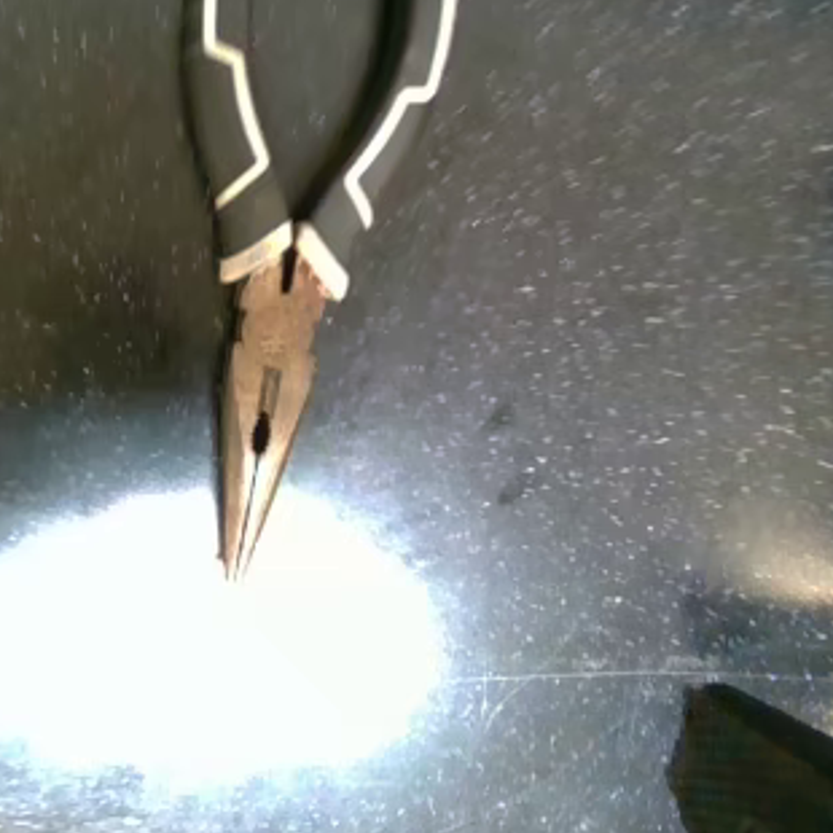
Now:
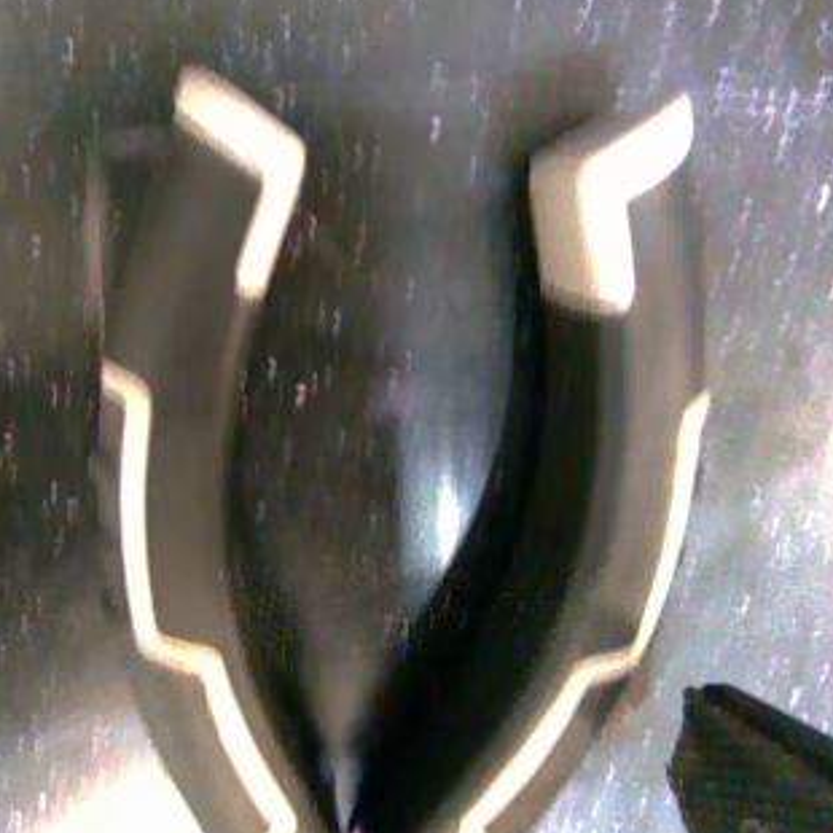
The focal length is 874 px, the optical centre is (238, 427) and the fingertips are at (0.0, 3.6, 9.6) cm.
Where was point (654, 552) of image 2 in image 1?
[434, 36]
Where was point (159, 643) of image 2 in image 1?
[215, 46]
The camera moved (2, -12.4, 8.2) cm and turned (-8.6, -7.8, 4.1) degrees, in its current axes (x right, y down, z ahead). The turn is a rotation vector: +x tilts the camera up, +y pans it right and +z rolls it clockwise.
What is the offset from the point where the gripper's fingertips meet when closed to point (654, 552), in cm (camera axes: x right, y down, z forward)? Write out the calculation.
Match in image 1: (434, 36)
Lens distortion: small
With the camera's turn undone = (434, 36) rotated by (8.6, 7.8, -4.1) degrees = (550, -175)
Disparity in y = -175 - 552 = -727 px
Pixels from centre = -175 - 427 = -602 px
Depth = (focal length * move down - pixels from centre * move ahead) / disparity = (874 * (-12.4) - (-602) * 8.2) / (-727) = (-10837.6 - (-4936.4)) / (-727) = -5901.2 / (-727) = 8.1 cm
Right of the camera = (x - centre x) * depth / focal length = (654 - 238) * 8.1 / 874 = 3.9 cm
Down from the camera = (y - centre y) * depth / focal length = (552 - 427) * 8.1 / 874 = 1.2 cm
From the fingertips = (right, down, depth) - fingertips = (3.9, 1.2, 8.1) - (0.0, 3.6, 9.6) = (3.9, -2.4, -1.5) cm
Would the fingertips close on that exact spot? no
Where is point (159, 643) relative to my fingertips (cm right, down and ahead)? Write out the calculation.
Match in image 1: (215, 46)
Lens distortion: small
With the camera's turn undone = (215, 46) rotated by (8.6, 7.8, -4.1) degrees = (303, -126)
Disparity in y = -126 - 643 = -769 px
Pixels from centre = -126 - 427 = -553 px
Depth = (focal length * move down - pixels from centre * move ahead) / disparity = (874 * (-12.4) - (-553) * 8.2) / (-769) = (-10837.6 - (-4534.6)) / (-769) = -6303 / (-769) = 8.2 cm
Right of the camera = (x - centre x) * depth / focal length = (159 - 238) * 8.2 / 874 = -0.7 cm
Down from the camera = (y - centre y) * depth / focal length = (643 - 427) * 8.2 / 874 = 2.0 cm
From the fingertips = (right, down, depth) - fingertips = (-0.7, 2.0, 8.2) - (0.0, 3.6, 9.6) = (-0.7, -1.6, -1.4) cm
Would the fingertips close on that exact spot? no
